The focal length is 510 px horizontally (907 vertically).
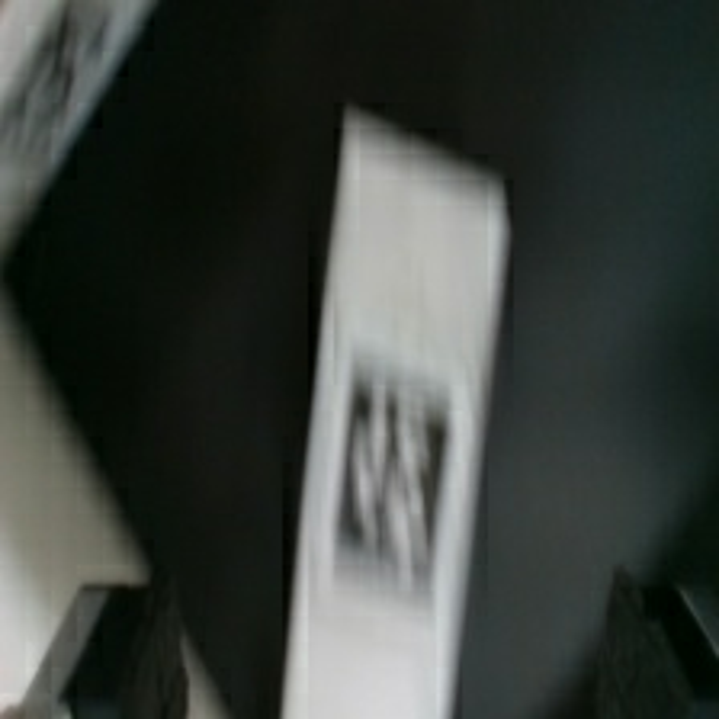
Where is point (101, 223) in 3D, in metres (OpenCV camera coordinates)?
(-0.060, -0.017, 0.115)

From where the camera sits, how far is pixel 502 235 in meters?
0.121

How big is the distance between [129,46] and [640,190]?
4.70 inches

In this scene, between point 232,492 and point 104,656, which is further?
point 232,492

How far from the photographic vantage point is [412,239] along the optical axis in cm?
11.8

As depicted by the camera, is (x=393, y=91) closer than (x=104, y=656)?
No

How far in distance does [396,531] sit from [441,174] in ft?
0.161

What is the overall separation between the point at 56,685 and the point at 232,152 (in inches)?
2.80

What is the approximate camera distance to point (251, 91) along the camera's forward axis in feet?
0.376

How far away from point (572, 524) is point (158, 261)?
10.7 centimetres

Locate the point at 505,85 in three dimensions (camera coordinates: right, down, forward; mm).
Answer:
(33, -35, 118)

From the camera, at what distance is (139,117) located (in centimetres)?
11.4

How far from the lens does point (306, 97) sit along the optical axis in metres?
0.115

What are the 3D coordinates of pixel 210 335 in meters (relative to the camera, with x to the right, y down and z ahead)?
(-0.036, -0.002, 0.119)

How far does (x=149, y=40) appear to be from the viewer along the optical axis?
0.368 ft

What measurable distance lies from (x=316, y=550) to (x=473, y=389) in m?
0.044

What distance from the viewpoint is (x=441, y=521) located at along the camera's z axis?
4.89 inches

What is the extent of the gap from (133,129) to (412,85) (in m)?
0.063

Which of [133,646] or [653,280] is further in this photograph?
[653,280]

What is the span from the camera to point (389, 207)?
11.7 cm

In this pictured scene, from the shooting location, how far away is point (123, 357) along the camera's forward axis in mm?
118
